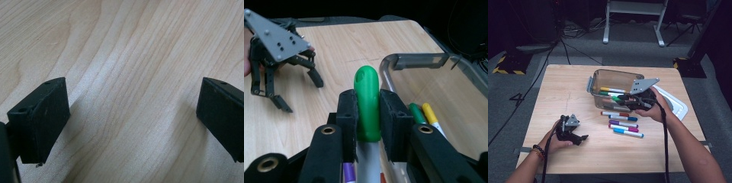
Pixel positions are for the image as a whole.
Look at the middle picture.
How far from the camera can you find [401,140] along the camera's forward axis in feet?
0.248

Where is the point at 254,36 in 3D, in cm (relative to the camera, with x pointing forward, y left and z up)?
(23.5, 16.8, 8.3)

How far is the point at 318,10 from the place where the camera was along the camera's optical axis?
3.919 ft

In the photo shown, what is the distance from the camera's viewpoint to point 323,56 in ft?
1.309

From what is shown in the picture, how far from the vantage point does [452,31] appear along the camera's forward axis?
4.857ft

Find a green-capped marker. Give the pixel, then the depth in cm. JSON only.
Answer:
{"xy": [367, 103], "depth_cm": 9.6}

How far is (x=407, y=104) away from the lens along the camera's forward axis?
364 mm

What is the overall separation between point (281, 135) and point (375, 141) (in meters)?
0.238

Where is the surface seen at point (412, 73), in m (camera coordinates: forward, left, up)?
(0.294, -0.081, 0.031)

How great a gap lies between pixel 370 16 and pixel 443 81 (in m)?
1.258

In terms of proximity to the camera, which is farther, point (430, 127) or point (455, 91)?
point (455, 91)

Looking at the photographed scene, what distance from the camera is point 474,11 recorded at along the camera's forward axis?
131.9cm

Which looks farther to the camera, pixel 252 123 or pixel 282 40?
pixel 252 123

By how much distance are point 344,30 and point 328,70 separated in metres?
0.162

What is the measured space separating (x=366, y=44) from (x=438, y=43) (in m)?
1.391

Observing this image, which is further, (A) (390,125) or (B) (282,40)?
(B) (282,40)

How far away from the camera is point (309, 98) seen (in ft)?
1.065

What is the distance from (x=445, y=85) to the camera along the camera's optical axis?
0.320m
